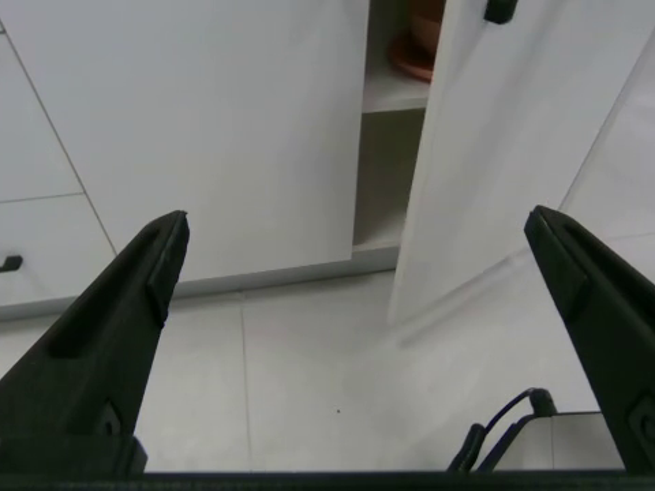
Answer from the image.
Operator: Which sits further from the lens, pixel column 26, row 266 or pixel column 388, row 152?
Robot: Pixel column 388, row 152 is deeper.
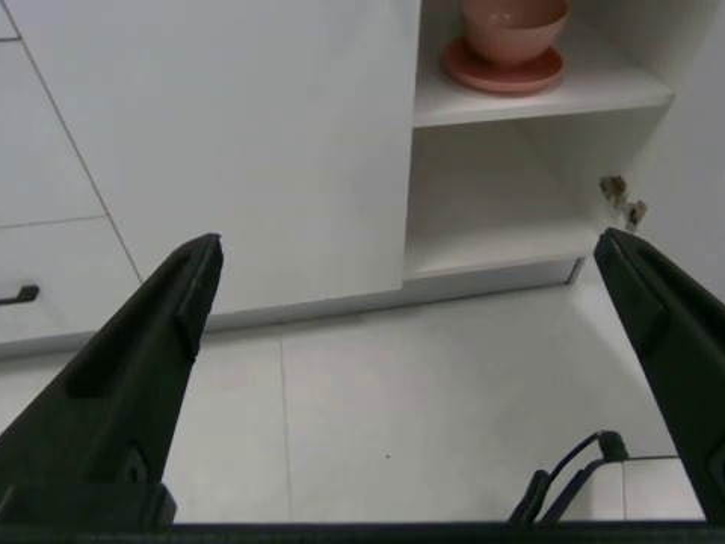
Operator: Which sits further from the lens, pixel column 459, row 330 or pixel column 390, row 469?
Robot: Pixel column 459, row 330 is deeper.
